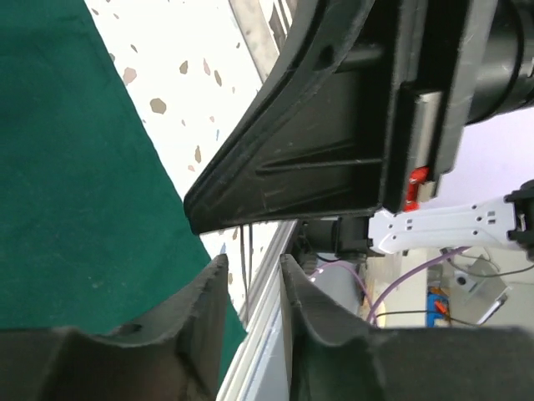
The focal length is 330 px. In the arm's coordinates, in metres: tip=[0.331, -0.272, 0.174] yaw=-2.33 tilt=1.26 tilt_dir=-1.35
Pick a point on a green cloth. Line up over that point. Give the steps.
Green cloth: pixel (98, 246)
Where the gripper would land: (61, 244)
Offset right in the image ≈ 0.029 m
Offset up in the image ≈ -0.003 m
Image right, in the arm's axes = (cos(yaw), sin(yaw)) = (cos(-2.33), sin(-2.33)) = (-0.688, -0.725)
Image up, in the arm's axes = (-sin(yaw), cos(yaw)) = (0.725, -0.688)
Move = offset right * image right + offset up * image up = 0.029 * (-0.688, -0.725) + (-0.003) * (0.725, -0.688) = (-0.022, -0.019) m
Goal = tip + move = (0.331, -0.272) + (-0.022, -0.019) = (0.309, -0.291) m
Distance to move = sqrt((-0.022)^2 + (-0.019)^2) = 0.029 m
Already lined up (within 0.02 m)? 0.029 >= 0.02, so no
